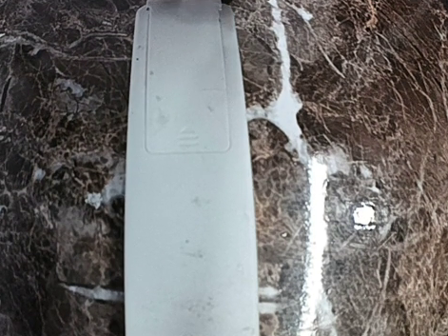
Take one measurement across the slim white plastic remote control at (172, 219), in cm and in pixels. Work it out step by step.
Physical span ≈ 3.4 cm
Edges: (126, 221), (254, 217)
Span in the image = sqrt((254 - 126)^2 + (221 - 217)^2) = 128 px
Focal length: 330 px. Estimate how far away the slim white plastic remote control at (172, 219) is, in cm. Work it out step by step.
Depth = focal length * physical span / span in the image = 330 * 3.4 / 128 = 8.8 cm
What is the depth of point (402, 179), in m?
0.109
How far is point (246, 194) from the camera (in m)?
0.086
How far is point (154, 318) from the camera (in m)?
0.080
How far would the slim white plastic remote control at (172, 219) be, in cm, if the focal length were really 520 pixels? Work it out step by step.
Depth = focal length * physical span / span in the image = 520 * 3.4 / 128 = 13.8 cm
